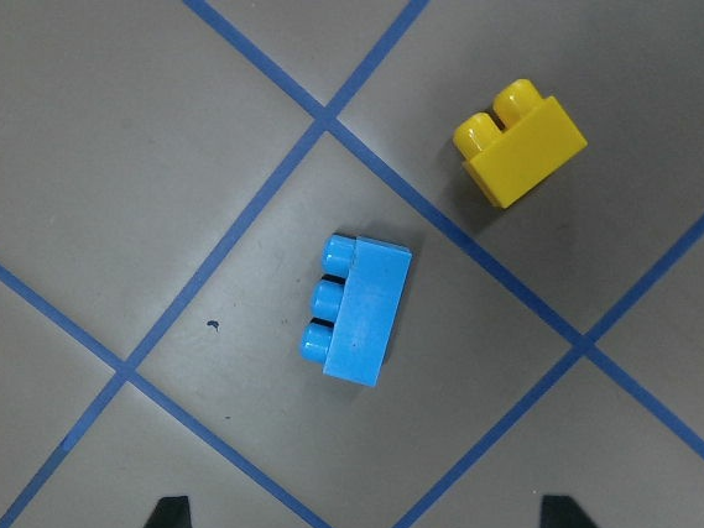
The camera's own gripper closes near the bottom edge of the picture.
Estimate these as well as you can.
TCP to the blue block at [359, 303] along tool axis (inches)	8.9
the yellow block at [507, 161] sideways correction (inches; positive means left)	-3.9
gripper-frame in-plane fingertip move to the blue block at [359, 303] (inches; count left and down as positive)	[-0.3, -1.1]
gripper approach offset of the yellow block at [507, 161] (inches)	8.4
